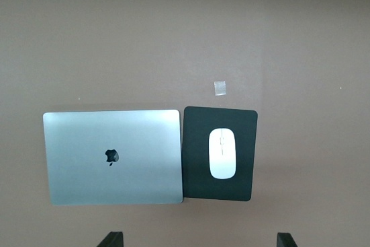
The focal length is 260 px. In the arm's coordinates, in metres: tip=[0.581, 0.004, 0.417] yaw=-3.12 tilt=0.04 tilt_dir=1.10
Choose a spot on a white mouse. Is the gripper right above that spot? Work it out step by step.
White mouse: at (222, 153)
Going straight down, the gripper lands at: (216, 143)
Offset right in the image: about 0.013 m
Offset up in the image: about -0.020 m
Image right, in the arm's axes = (cos(yaw), sin(yaw)) = (cos(-3.12), sin(-3.12)) = (-1.000, -0.022)
Image up, in the arm's axes = (-sin(yaw), cos(yaw)) = (0.022, -1.000)
Move = offset right * image right + offset up * image up = 0.013 * (-1.000, -0.022) + (-0.020) * (0.022, -1.000) = (-0.013, 0.020) m
New position = tip + move = (0.581, 0.004) + (-0.013, 0.020) = (0.568, 0.024) m
Length of the move = sqrt((-0.013)^2 + 0.020^2) = 0.024 m
Lined up (within 0.02 m)? 0.024 >= 0.02, so no
